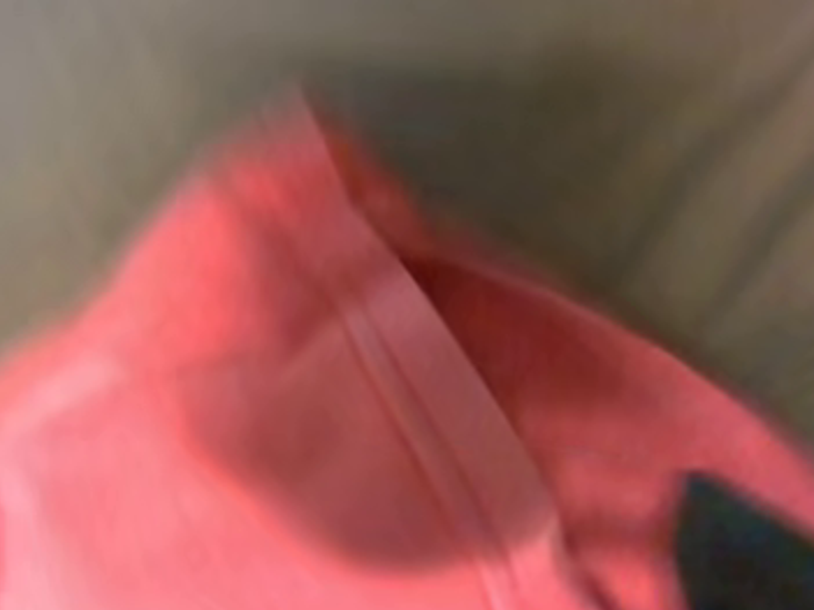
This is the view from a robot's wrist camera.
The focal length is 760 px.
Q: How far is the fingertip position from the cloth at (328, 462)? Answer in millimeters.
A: 75
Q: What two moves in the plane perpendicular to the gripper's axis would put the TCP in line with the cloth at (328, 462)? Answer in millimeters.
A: right: 2 and down: 40
